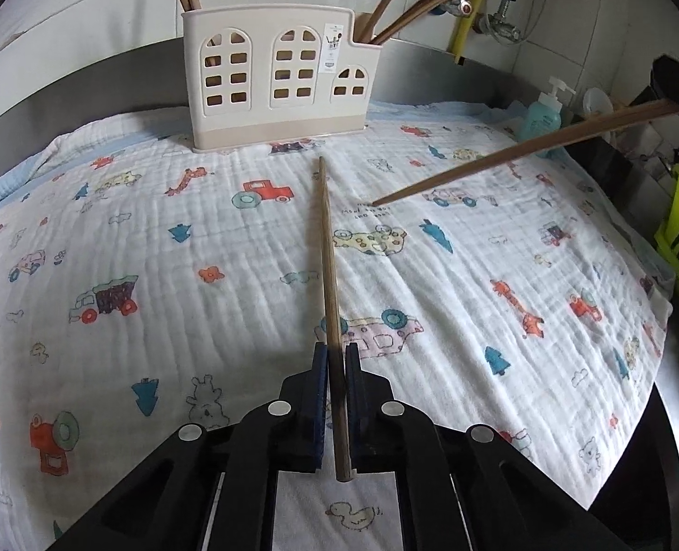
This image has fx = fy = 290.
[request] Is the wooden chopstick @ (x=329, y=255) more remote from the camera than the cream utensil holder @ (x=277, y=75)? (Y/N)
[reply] N.
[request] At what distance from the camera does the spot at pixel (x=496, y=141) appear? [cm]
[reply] 38.1
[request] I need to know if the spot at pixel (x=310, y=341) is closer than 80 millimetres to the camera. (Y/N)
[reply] N.
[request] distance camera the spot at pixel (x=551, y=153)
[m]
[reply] 0.411
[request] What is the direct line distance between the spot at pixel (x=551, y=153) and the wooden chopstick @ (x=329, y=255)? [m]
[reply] 0.530
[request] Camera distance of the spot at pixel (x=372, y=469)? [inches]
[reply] 2.6
